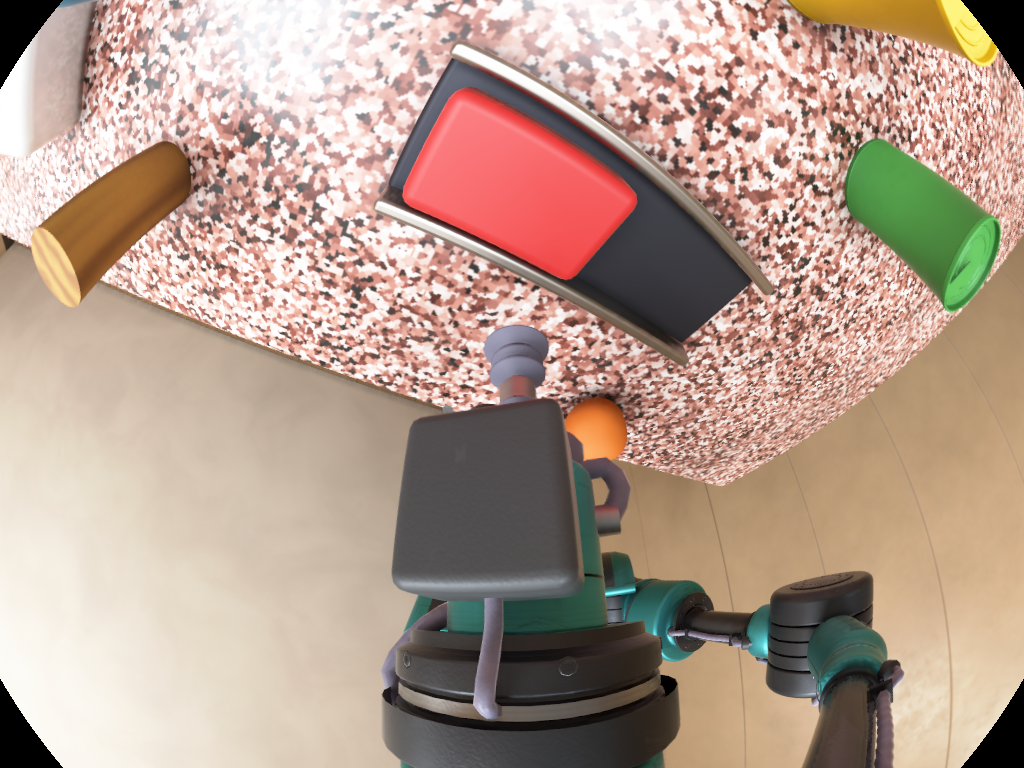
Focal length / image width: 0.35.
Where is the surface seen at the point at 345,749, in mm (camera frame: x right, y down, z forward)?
(-568, 1247, 650)

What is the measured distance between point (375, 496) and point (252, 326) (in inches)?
50.54

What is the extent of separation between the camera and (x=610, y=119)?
120 mm

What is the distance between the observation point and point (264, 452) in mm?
1150

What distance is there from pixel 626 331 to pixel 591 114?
0.115 m

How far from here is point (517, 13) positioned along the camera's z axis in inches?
3.30

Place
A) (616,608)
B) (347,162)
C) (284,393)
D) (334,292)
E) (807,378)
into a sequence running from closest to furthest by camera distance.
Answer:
(347,162)
(334,292)
(807,378)
(616,608)
(284,393)

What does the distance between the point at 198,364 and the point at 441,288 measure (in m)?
1.633

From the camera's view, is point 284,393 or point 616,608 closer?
point 616,608

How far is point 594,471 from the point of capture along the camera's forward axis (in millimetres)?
95

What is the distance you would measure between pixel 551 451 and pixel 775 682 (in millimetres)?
295

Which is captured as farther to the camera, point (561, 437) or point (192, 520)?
point (192, 520)

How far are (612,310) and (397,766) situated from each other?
1.555 m

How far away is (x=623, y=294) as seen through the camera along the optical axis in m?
0.187

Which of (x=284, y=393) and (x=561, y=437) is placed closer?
(x=561, y=437)

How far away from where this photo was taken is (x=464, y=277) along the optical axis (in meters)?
0.187

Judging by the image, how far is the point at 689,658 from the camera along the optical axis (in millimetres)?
784

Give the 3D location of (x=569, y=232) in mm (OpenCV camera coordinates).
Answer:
(22, -58, 127)

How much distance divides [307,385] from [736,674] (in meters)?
1.932

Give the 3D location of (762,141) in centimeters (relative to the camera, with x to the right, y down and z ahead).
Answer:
(12.4, -12.0, 11.6)

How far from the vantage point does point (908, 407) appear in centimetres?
48.8

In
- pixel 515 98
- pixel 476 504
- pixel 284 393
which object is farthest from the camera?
pixel 284 393

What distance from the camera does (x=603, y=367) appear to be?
0.246m
